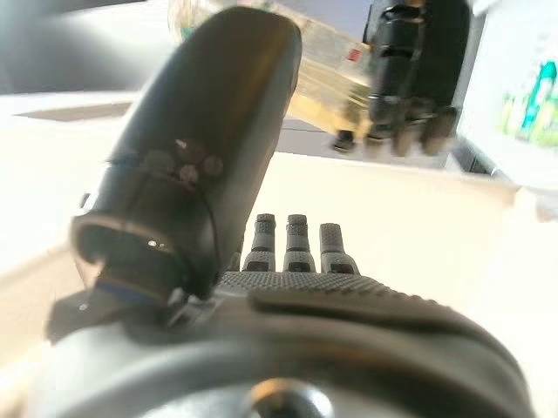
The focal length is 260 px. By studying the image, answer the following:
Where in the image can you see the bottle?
(323, 96)

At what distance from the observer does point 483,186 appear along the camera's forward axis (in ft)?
0.876

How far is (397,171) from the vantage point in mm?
288

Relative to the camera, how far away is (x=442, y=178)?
27.6 centimetres

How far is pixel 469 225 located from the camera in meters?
0.274

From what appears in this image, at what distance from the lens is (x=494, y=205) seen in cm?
26.6
